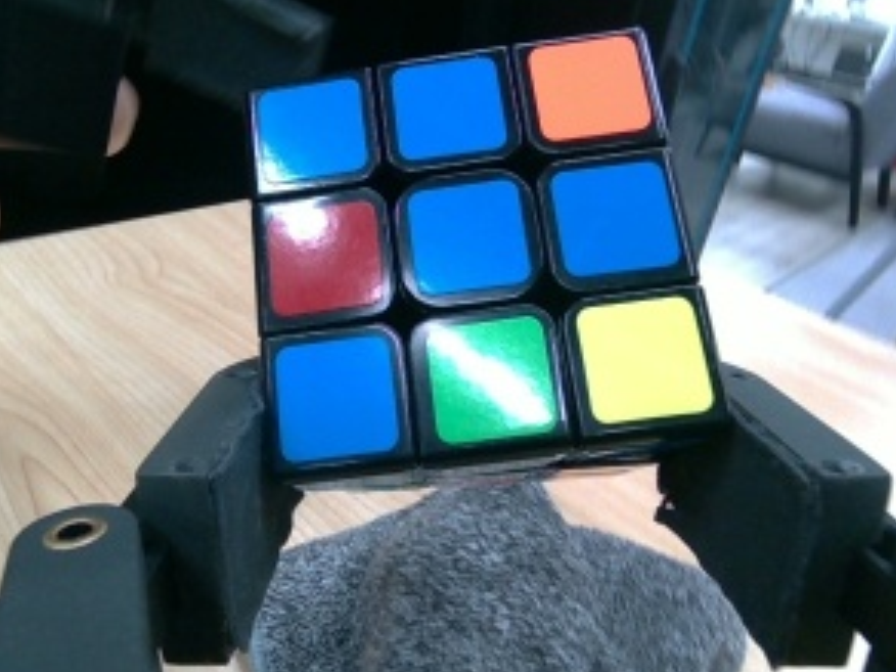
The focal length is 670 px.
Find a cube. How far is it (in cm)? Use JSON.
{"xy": [474, 256], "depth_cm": 8.0}
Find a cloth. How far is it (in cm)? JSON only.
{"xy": [498, 615], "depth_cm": 16.3}
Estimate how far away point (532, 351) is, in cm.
7.7
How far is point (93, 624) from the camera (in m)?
0.052
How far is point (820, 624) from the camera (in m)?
0.068
